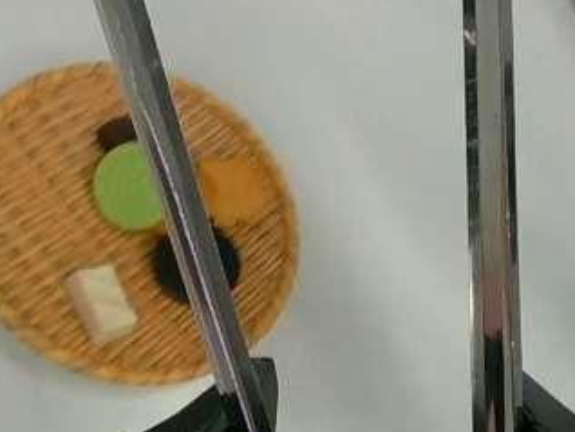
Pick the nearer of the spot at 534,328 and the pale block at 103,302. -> From the camera's viewpoint, the closer of the spot at 534,328 and the pale block at 103,302 is the pale block at 103,302.
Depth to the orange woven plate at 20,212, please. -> The image puts the orange woven plate at 20,212 at a depth of 14.4 in.
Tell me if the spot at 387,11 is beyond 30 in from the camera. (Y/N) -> N
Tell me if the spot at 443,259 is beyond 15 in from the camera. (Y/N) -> Y
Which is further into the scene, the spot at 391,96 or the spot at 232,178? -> Ranking the spot at 391,96 and the spot at 232,178 by depth, the farther comes out as the spot at 391,96.
